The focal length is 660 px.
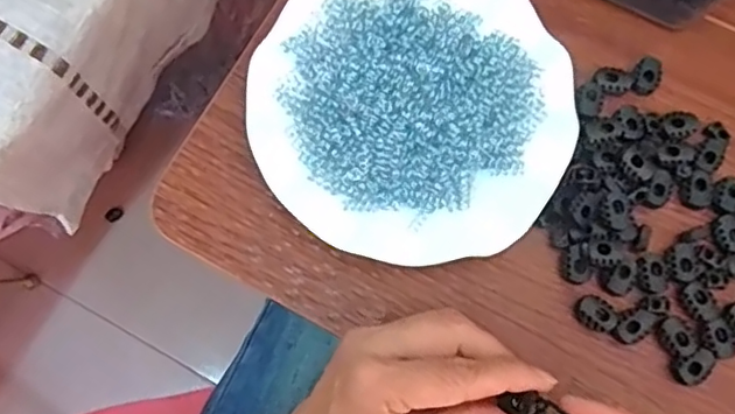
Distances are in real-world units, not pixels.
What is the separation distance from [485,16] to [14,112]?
12.01 inches

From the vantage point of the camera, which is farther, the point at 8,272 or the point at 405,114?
the point at 8,272

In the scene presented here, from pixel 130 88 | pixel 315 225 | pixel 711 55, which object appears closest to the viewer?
pixel 315 225

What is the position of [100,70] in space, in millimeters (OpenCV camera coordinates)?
(-194, -99, 476)

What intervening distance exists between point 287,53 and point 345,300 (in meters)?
0.149

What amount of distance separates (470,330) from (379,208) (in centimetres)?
9.6

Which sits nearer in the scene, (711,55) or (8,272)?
(711,55)

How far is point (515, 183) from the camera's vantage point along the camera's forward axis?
0.375 m

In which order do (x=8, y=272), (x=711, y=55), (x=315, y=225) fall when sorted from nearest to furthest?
1. (x=315, y=225)
2. (x=711, y=55)
3. (x=8, y=272)

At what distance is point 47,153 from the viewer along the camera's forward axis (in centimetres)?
47.1

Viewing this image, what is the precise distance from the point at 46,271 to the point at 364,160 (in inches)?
26.51

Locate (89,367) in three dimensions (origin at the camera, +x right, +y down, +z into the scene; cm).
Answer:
(-37.9, 21.9, 89.7)

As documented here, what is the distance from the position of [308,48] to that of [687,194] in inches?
9.30

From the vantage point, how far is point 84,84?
1.532 ft

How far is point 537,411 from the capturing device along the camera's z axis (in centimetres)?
29.1

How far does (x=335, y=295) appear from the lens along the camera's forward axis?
0.385 m

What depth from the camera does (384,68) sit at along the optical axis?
0.381 metres

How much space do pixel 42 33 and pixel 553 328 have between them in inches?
14.71

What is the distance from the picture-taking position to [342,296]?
38.5 cm

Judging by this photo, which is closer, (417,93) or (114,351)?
(417,93)

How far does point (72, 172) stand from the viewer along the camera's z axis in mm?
519

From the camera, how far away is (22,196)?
0.477m

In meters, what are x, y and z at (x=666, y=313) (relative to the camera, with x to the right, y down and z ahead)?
(0.165, 0.059, 0.369)
